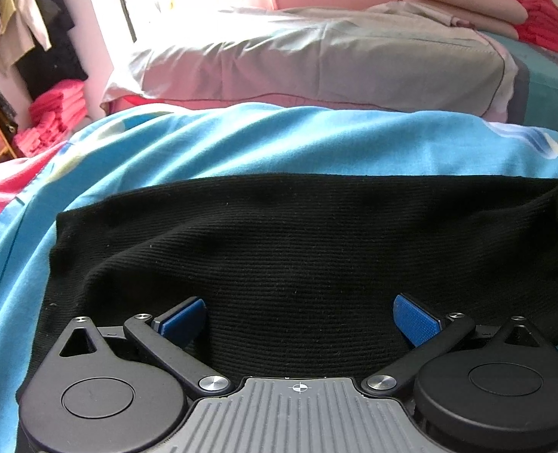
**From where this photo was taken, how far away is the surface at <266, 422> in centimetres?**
5.0cm

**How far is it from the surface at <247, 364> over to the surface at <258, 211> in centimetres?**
8.9cm

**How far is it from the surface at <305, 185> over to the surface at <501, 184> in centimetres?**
14.2cm

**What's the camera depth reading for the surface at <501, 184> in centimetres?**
15.6cm

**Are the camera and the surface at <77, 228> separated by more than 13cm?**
yes

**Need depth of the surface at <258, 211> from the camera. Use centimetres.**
17.3cm

